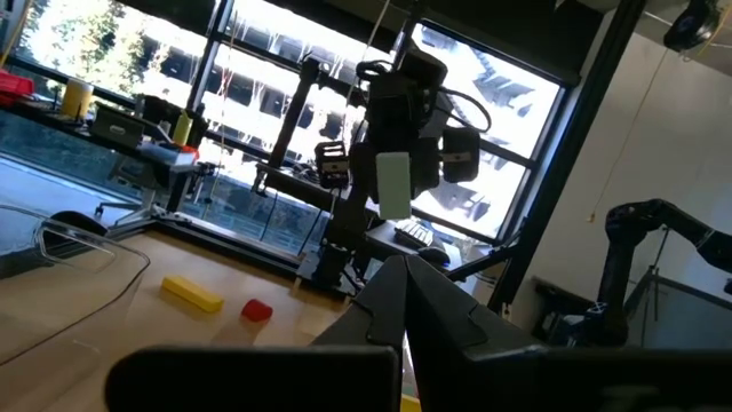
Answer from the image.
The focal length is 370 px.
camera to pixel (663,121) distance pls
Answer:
294.9 centimeters
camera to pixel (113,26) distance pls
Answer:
313.5 centimeters
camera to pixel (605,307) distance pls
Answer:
79.9 centimeters
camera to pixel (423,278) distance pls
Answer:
8.7 centimeters
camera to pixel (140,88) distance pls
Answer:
323.0 centimeters
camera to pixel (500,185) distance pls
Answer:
352.6 centimeters
